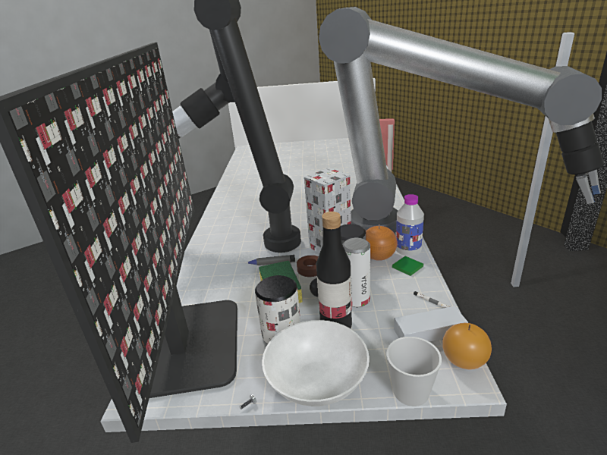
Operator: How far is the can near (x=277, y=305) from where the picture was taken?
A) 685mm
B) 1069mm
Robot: A) 685mm
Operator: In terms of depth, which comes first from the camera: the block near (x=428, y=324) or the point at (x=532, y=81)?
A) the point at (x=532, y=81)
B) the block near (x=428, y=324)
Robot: B) the block near (x=428, y=324)
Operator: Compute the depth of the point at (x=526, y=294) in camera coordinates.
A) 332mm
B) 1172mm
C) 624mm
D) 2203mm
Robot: D) 2203mm
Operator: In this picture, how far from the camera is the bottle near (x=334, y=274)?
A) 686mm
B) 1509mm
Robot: A) 686mm
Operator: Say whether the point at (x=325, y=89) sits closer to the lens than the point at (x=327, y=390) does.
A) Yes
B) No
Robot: B) No
